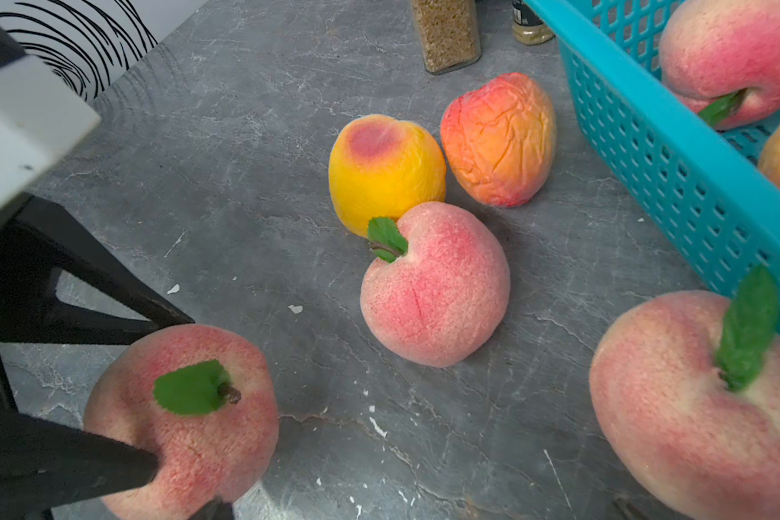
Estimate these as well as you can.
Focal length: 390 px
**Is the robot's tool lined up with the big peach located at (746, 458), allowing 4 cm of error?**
nope

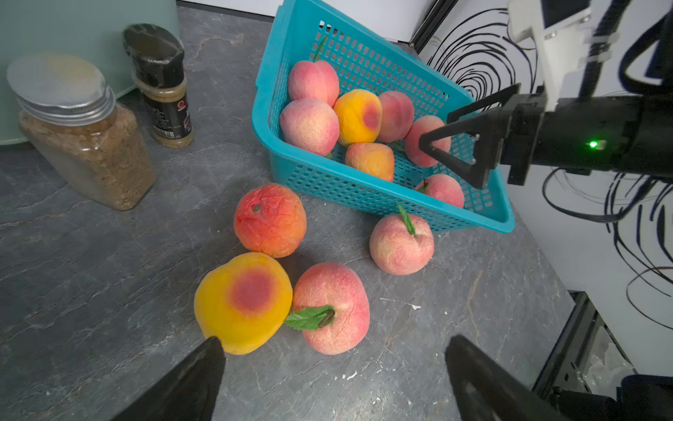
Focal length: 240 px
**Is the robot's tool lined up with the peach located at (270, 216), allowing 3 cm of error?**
nope

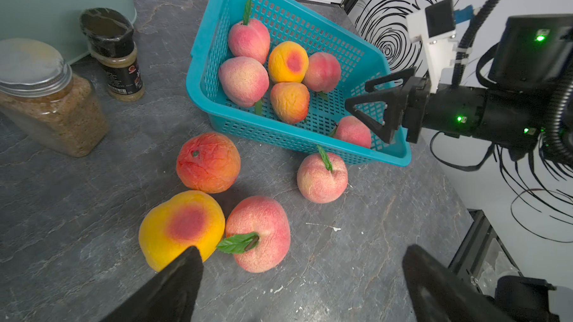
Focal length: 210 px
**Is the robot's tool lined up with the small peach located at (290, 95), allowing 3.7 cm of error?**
yep

